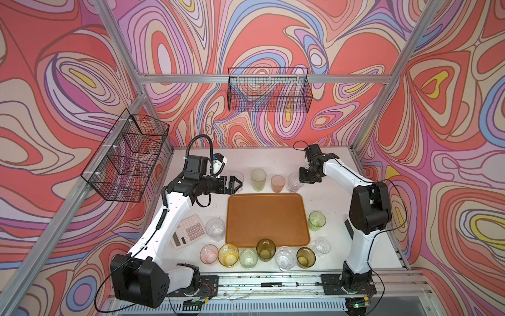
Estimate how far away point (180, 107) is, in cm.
104.5
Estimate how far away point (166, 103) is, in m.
1.02
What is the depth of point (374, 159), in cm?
108.8
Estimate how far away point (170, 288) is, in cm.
51.9
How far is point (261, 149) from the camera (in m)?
1.26
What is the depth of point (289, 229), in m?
0.90
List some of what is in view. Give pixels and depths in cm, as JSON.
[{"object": "frosted pale green tumbler", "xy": [259, 175], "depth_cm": 96.6}, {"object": "small clear glass", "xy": [322, 246], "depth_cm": 83.4}, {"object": "frosted pink tumbler", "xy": [277, 182], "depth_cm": 101.8}, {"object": "black pen on rail", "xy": [263, 285], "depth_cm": 75.1}, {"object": "pink white calculator", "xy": [191, 229], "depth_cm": 88.1}, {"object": "olive glass", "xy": [306, 258], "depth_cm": 81.6}]
